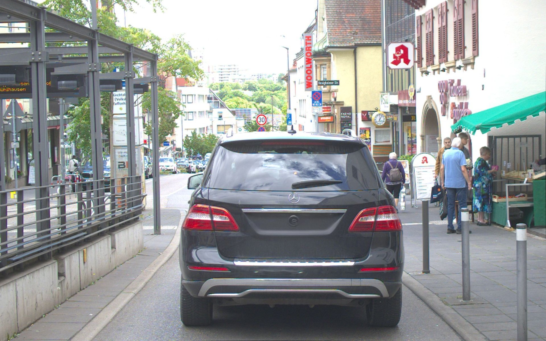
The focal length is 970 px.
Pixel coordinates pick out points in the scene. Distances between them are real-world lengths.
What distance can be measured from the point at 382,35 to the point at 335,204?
49503mm

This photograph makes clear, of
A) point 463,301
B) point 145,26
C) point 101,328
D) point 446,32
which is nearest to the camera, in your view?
point 101,328

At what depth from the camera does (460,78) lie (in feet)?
78.9

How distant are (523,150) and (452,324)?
12.1 meters

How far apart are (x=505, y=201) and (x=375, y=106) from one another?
37536 millimetres

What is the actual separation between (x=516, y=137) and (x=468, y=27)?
3691 mm

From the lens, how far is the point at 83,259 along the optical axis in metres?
10.3

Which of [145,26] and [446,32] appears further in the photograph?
[446,32]

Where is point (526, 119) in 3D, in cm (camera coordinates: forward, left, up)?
(1751, -459, 85)

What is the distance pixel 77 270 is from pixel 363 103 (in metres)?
46.8

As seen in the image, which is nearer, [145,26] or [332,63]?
[145,26]

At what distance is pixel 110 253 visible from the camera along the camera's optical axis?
1187cm

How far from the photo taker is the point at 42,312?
8617 mm

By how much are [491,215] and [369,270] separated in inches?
481

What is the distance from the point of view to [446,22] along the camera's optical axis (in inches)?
1038

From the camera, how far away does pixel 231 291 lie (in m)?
7.63

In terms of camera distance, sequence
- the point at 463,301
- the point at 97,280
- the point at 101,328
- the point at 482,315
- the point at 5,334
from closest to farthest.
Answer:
the point at 5,334, the point at 101,328, the point at 482,315, the point at 463,301, the point at 97,280

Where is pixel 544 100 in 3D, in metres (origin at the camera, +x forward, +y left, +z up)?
(18.20, -5.10, 1.24)

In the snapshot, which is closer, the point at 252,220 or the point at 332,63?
the point at 252,220

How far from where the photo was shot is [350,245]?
771 centimetres

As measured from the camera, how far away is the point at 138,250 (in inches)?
558

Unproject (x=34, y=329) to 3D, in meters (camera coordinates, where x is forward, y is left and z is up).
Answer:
(8.36, 2.03, -1.38)

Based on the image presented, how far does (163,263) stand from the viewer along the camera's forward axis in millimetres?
13843
